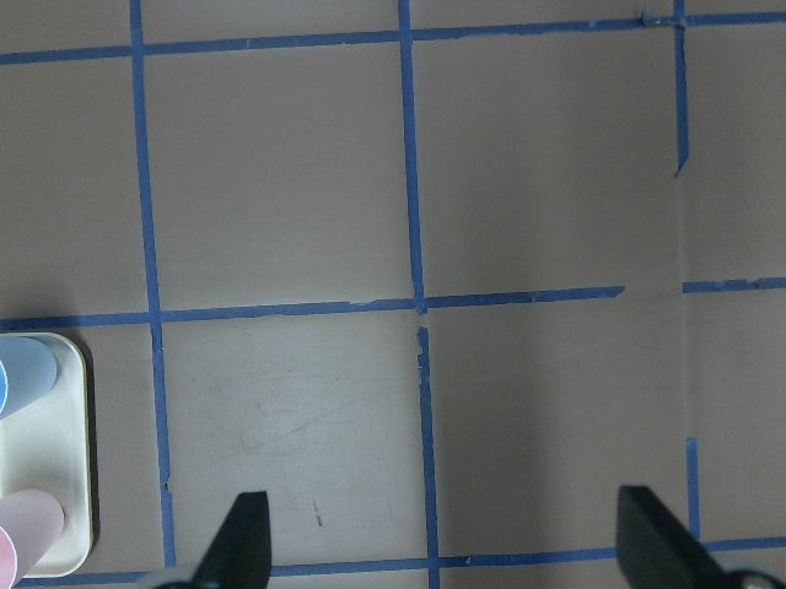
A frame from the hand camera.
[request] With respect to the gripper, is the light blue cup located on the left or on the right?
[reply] Left
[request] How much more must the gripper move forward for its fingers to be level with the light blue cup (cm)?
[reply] About 30.3 cm
